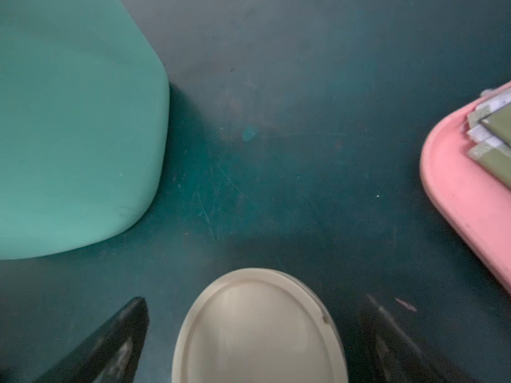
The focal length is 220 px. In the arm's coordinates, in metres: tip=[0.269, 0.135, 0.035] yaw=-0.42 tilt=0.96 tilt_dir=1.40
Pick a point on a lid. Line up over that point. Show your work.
Lid: at (259, 331)
Going straight down, the gripper lands at: (260, 308)
Gap right in the picture ≈ -0.001 m
Gap up in the picture ≈ -0.010 m
Picture right, in the arm's axes = (cos(yaw), sin(yaw)) = (cos(-0.42), sin(-0.42)) = (0.913, -0.408)
Picture up, in the arm's axes = (-sin(yaw), cos(yaw)) = (0.408, 0.913)
Move = gap right × picture right + gap up × picture up = -0.001 × (0.913, -0.408) + (-0.010) × (0.408, 0.913) = (-0.005, -0.009) m
New position = tip + move = (0.269, 0.135) + (-0.005, -0.009) = (0.264, 0.126) m
Length of the move = √((-0.005)² + (-0.009)²) = 0.010 m
Lined up before moving (within 0.02 m)? 0.010 < 0.02, so yes
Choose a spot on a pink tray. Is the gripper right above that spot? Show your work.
Pink tray: at (504, 229)
Going straight down, the gripper lands at: (260, 308)
Gap right in the picture ≈ 0.108 m
Gap up in the picture ≈ 0.030 m
Picture right, in the arm's axes = (cos(yaw), sin(yaw)) = (cos(-0.42), sin(-0.42)) = (0.913, -0.408)
Picture up, in the arm's axes = (-sin(yaw), cos(yaw)) = (0.408, 0.913)
Move = gap right × picture right + gap up × picture up = 0.108 × (0.913, -0.408) + 0.030 × (0.408, 0.913) = (0.111, -0.017) m
New position = tip + move = (0.269, 0.135) + (0.111, -0.017) = (0.380, 0.118) m
Length of the move = √(0.111² + (-0.017)²) = 0.112 m
Lined up (within 0.02 m)? 0.112 ≥ 0.02, so no
